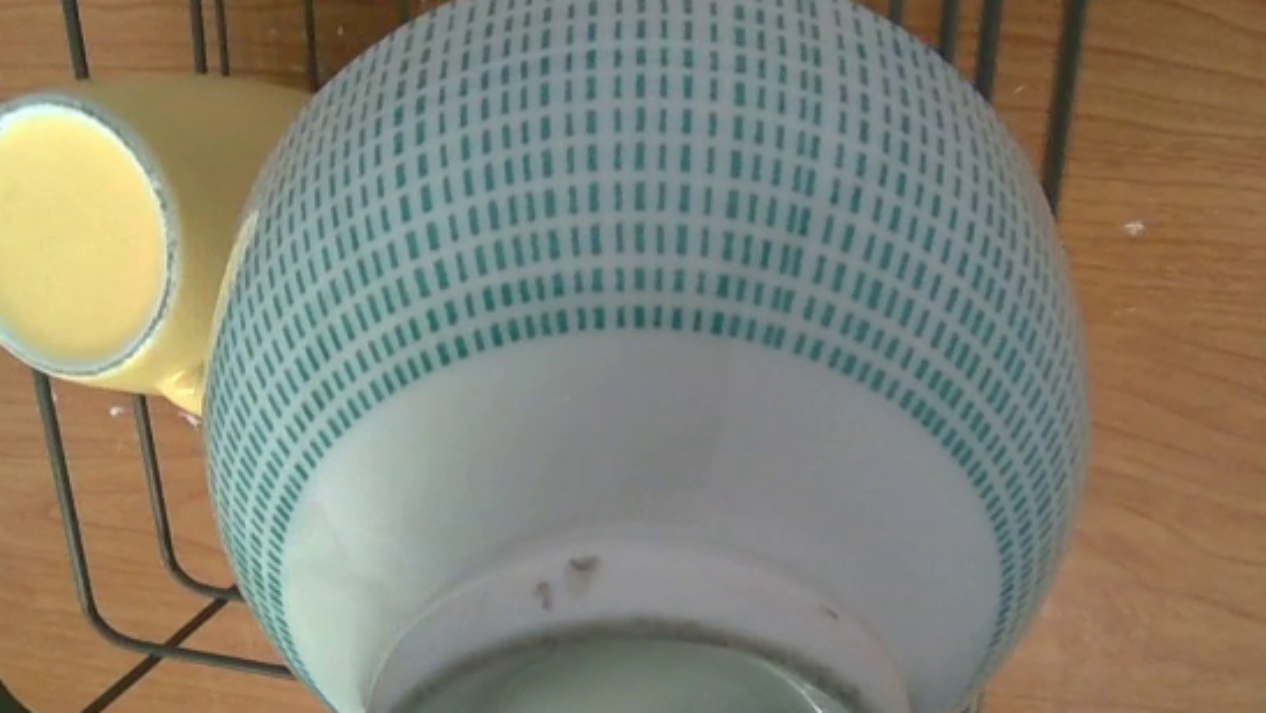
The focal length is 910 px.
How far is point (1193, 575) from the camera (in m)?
0.258
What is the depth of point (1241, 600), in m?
0.256
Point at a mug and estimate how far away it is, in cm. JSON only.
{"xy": [98, 195], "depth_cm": 17.6}
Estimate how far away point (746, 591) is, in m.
0.070
